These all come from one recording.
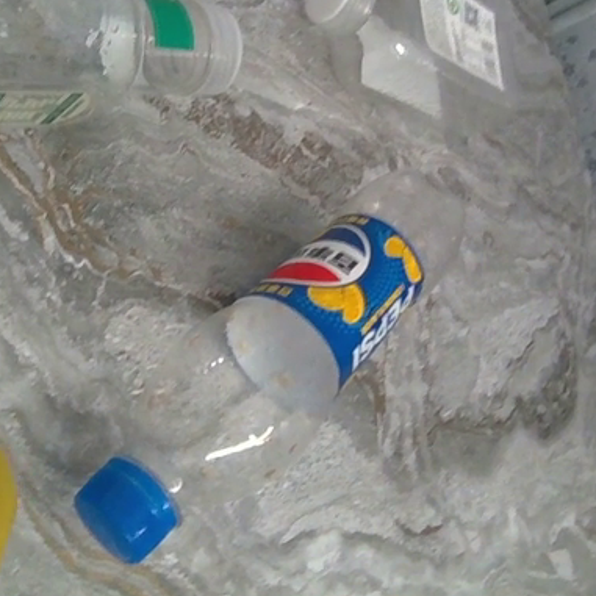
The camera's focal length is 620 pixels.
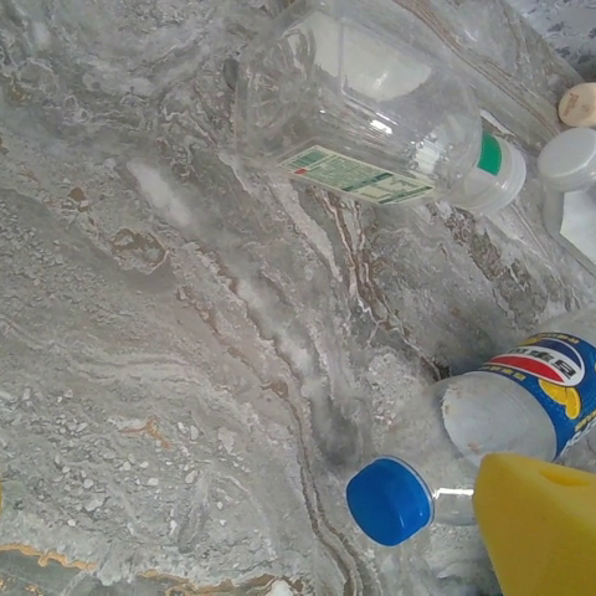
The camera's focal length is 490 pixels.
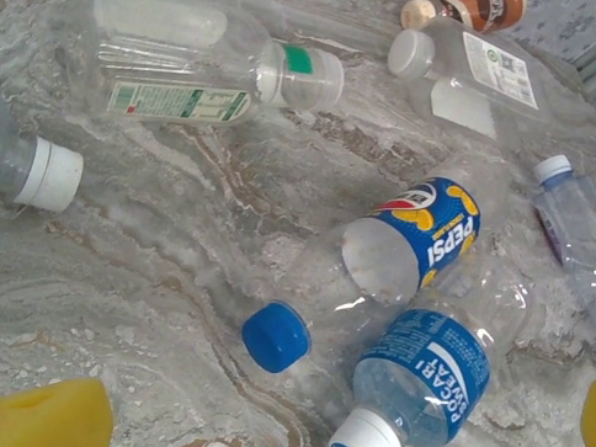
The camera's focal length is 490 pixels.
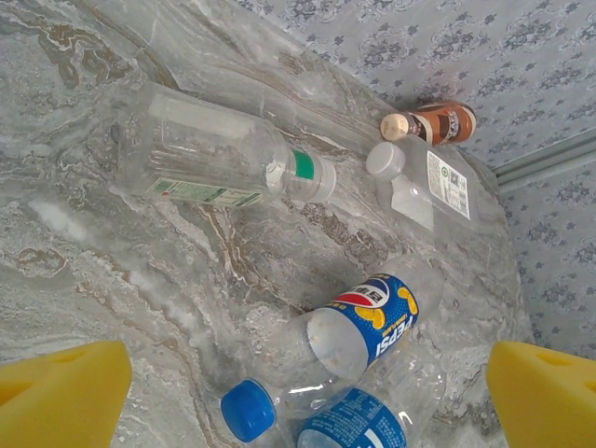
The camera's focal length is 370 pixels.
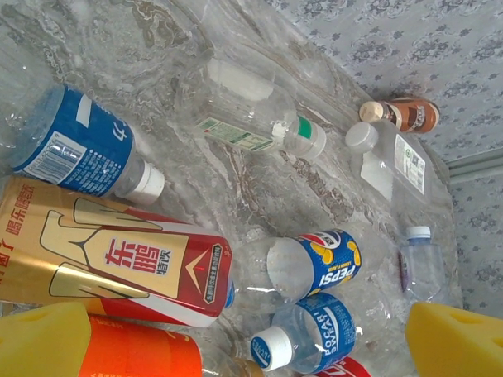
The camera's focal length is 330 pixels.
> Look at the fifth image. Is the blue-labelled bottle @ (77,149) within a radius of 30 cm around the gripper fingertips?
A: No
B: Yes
B
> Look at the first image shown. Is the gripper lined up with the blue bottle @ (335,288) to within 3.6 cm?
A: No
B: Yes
A
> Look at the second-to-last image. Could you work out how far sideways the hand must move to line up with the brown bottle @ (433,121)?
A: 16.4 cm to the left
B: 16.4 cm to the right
B
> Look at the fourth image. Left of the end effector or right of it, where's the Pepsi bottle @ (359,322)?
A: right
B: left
A
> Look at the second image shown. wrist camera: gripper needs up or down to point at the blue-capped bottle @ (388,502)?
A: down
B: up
A
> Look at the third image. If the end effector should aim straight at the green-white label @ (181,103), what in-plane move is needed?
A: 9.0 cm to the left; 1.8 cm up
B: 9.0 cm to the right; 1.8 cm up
A
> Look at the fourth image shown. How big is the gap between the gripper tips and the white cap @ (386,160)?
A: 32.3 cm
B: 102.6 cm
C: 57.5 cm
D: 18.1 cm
A
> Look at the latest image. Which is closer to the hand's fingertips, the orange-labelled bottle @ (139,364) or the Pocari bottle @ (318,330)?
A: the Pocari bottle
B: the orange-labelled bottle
B
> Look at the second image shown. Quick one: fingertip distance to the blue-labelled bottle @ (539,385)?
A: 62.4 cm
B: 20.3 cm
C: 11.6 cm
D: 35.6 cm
B
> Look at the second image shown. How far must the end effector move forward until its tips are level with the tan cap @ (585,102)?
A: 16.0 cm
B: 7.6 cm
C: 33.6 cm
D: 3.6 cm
C
